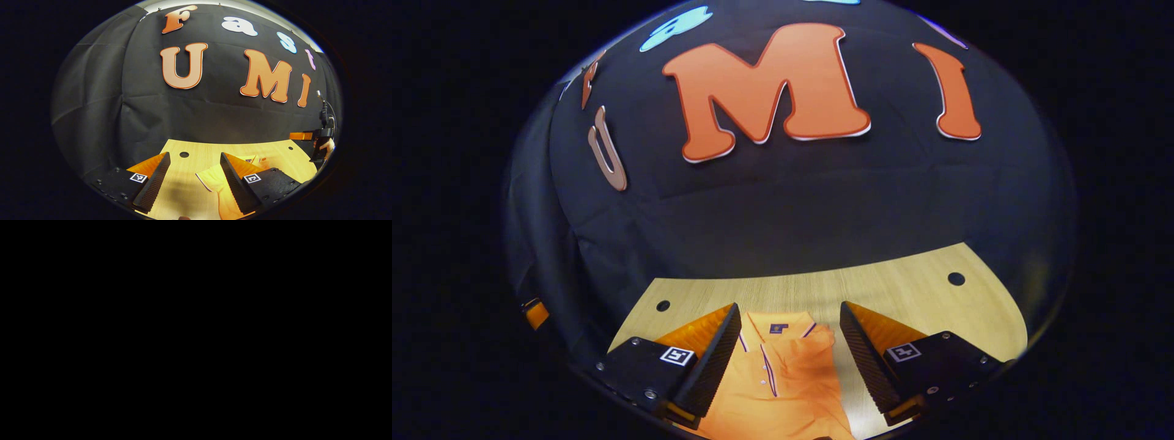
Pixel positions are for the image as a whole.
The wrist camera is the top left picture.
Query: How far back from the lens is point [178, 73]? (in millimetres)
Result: It's roughly 550 mm from the lens.
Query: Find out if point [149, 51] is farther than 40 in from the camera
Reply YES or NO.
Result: NO
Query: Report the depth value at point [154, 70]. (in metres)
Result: Somewhere near 0.542 m.
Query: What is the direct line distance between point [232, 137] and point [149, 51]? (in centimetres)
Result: Roughly 89.6 cm in a straight line.
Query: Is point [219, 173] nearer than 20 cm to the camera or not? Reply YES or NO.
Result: NO
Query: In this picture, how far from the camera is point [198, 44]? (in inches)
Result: Looks like 16.9 in.
